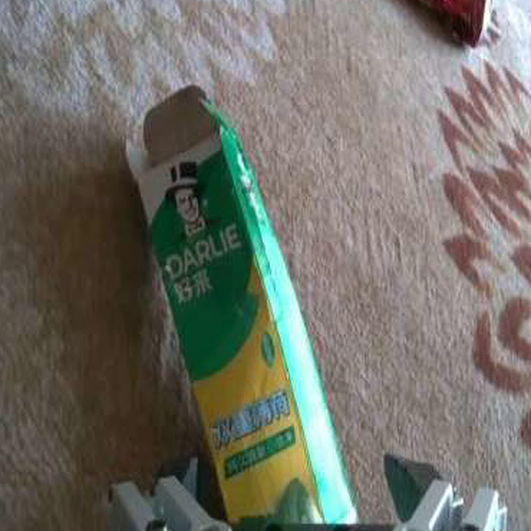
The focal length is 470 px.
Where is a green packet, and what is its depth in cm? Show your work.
Position in the image: (246, 348)
Edges: (178, 331), (295, 297)
Size in pixels = sqrt((295 - 178)**2 + (331 - 297)**2) = 122 px
Physical size ~ 5.6 cm
Depth = focal length * physical size / size in pixels = 470 * 5.6 / 122 = 21.6 cm
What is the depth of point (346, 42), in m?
0.42
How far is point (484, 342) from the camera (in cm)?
34.7
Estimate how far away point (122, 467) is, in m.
0.20
